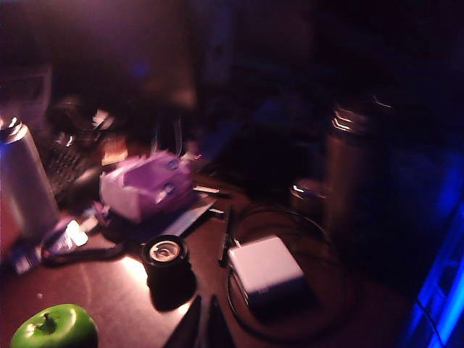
Question: For the apple, what's the left/right correction for the gripper?
Answer: left by 6.5 inches

Question: How far away along the pointing direction is the apple from the gripper fingertips?
Answer: 5.3 inches

